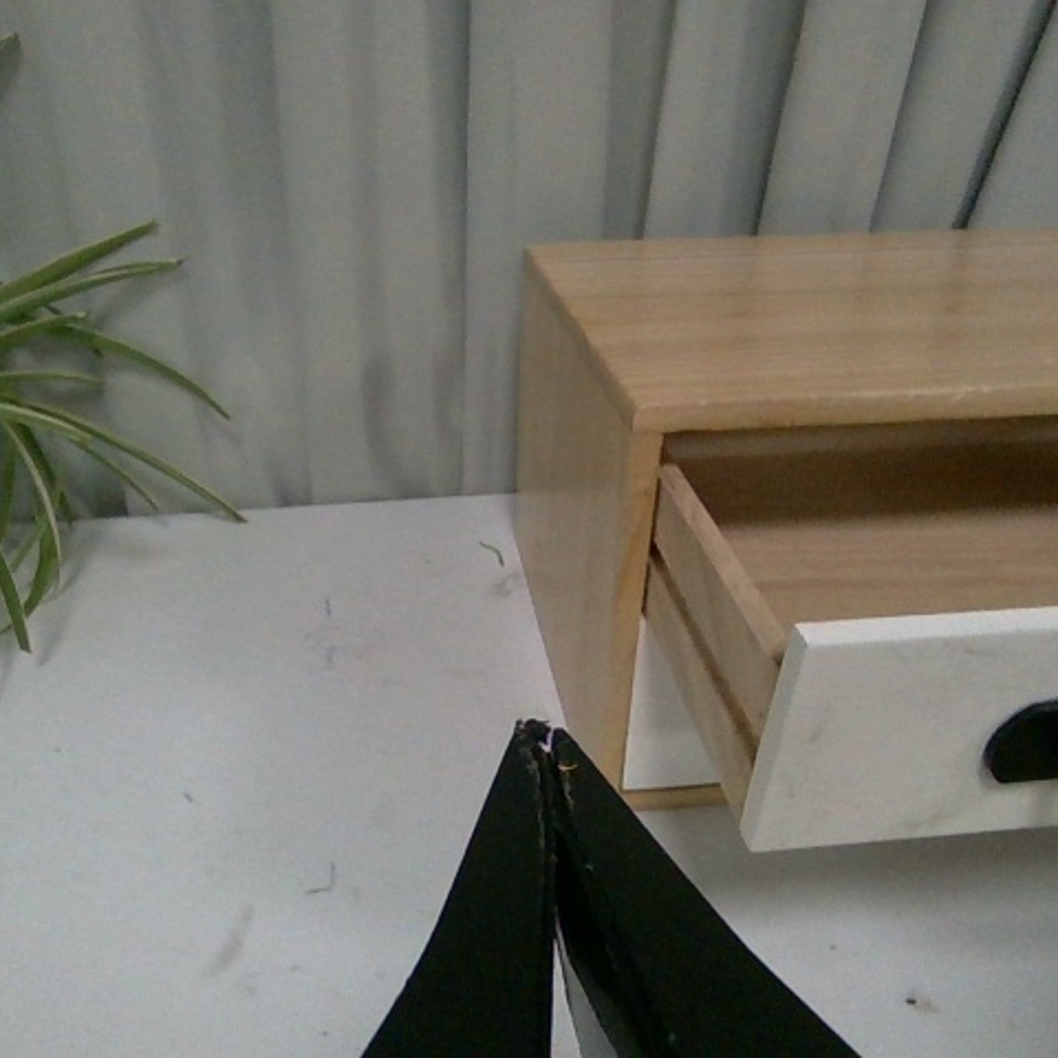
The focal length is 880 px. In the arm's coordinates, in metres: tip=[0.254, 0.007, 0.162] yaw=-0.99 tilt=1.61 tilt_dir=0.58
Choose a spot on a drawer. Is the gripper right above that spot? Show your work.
Drawer: pixel (924, 706)
Going straight down, the gripper lands: below the image
Offset right in the image ≈ 0.118 m
Offset up in the image ≈ 0.098 m
Image right, in the arm's axes = (cos(yaw), sin(yaw)) = (cos(-0.99), sin(-0.99)) = (0.549, -0.836)
Image up, in the arm's axes = (-sin(yaw), cos(yaw)) = (0.836, 0.549)
Move = offset right × image right + offset up × image up = 0.118 × (0.549, -0.836) + 0.098 × (0.836, 0.549) = (0.147, -0.045) m
New position = tip + move = (0.254, 0.007) + (0.147, -0.045) = (0.401, -0.038) m
Distance to move = √(0.147² + (-0.045)²) = 0.154 m
Lined up (within 0.02 m)? 0.154 ≥ 0.02, so no
